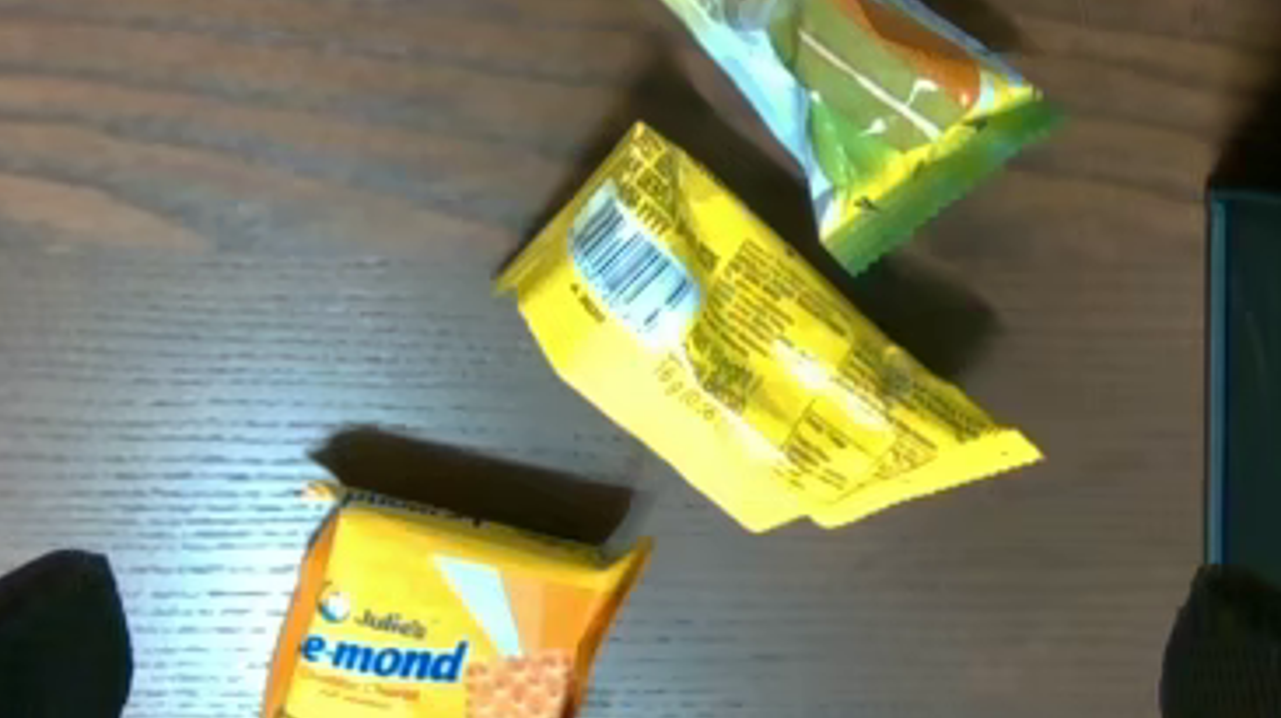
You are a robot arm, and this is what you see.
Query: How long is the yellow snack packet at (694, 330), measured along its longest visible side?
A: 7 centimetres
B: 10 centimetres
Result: B
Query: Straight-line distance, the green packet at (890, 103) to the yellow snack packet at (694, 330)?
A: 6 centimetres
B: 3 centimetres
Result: A
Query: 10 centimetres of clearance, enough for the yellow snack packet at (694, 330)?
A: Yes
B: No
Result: A
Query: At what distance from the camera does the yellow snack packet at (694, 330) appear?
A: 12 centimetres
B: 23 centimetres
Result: B
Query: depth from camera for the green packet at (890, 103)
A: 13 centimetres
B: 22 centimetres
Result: B
